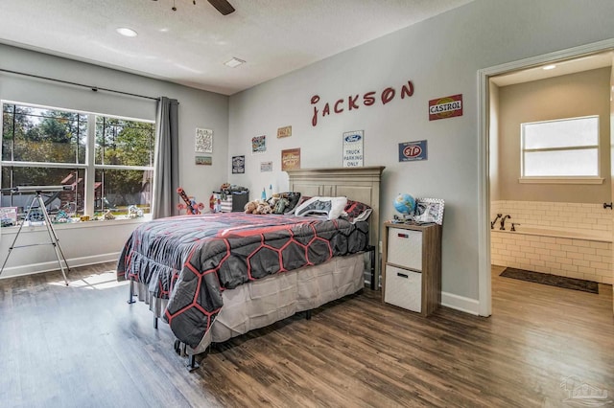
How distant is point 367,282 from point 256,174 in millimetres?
2491

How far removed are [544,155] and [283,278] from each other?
4294mm

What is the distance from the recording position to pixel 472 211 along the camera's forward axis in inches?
107

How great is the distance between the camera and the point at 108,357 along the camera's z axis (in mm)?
1984

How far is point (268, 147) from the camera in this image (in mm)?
4723

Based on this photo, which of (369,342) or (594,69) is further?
(594,69)

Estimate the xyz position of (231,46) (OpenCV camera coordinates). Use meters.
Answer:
(-0.87, -1.81, 3.56)

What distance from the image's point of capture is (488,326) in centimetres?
247

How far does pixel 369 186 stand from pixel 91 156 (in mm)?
3762

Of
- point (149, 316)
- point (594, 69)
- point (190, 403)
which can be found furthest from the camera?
point (594, 69)

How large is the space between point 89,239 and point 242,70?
3.12 meters

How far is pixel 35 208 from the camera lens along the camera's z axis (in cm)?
388

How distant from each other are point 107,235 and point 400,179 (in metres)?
4.00

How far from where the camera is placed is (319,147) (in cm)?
396

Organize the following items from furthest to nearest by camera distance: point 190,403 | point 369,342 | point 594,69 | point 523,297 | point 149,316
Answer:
point 594,69, point 523,297, point 149,316, point 369,342, point 190,403

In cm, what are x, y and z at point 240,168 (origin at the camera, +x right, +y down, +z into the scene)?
(-113, -61, 525)

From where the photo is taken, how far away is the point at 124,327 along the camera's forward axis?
2.42m

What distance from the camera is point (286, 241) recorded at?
244 cm

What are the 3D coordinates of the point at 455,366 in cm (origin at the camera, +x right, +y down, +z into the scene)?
(90, 99, 189)

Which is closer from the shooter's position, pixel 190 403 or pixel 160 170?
pixel 190 403

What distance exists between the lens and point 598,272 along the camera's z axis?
3.59 m

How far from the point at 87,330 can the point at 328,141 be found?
119 inches

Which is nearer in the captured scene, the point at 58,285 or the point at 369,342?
the point at 369,342
